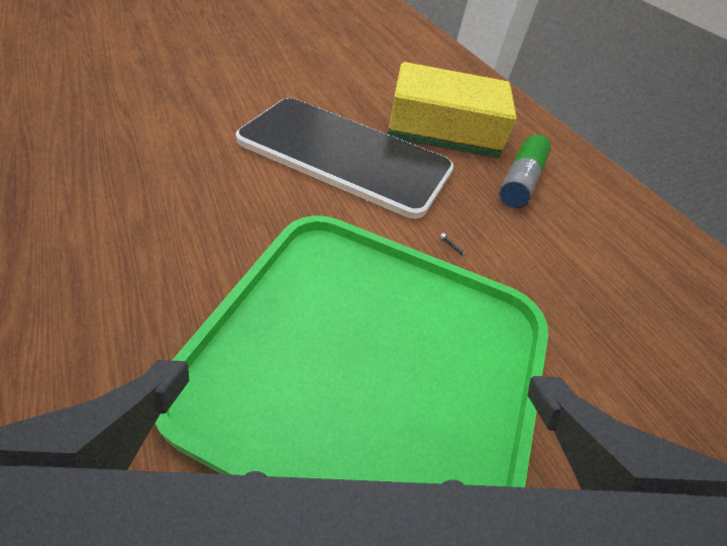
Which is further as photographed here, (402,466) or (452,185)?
(452,185)

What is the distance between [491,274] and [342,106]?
0.644ft

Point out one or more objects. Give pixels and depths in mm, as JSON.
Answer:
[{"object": "battery", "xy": [525, 172], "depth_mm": 277}, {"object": "bolt", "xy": [451, 244], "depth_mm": 250}, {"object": "tray", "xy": [361, 367], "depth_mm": 191}, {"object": "sponge", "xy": [452, 110], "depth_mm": 298}, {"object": "phone", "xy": [348, 156], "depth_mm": 287}]

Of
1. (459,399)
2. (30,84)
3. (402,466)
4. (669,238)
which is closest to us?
(402,466)

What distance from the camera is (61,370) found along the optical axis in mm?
176

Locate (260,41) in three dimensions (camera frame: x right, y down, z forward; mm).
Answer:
(-102, -226, 405)

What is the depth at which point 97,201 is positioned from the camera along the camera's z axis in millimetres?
242

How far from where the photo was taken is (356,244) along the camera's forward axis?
0.789 feet

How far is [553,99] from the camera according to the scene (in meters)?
2.43

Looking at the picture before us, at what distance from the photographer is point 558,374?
0.20 meters

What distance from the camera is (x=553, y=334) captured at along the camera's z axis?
220 millimetres

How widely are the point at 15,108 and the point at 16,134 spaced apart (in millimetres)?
34

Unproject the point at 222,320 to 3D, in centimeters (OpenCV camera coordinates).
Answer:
(-6.6, 2.2, 19.3)

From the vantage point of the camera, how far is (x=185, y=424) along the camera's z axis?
16.5 cm

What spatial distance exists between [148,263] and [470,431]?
0.589 feet

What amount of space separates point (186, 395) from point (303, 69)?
0.32 meters

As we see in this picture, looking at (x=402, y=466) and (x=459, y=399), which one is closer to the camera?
(x=402, y=466)

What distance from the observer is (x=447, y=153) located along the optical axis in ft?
1.04
